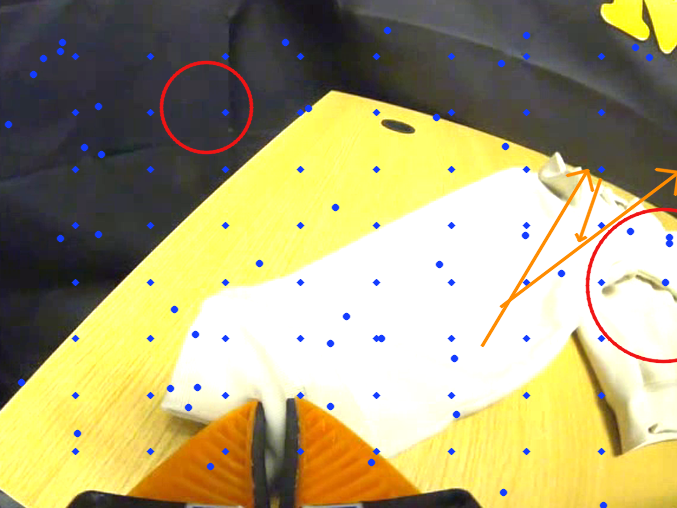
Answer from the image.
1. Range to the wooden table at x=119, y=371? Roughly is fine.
About 6 in
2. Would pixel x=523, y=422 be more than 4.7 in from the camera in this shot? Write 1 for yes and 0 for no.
1
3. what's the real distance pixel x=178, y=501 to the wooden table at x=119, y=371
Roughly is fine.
About 4 in
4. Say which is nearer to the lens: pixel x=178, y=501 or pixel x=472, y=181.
Pixel x=178, y=501
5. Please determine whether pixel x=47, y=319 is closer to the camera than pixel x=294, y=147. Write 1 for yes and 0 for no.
0
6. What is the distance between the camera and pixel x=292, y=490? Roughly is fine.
About 3 in
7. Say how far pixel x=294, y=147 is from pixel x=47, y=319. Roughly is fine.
About 28 in
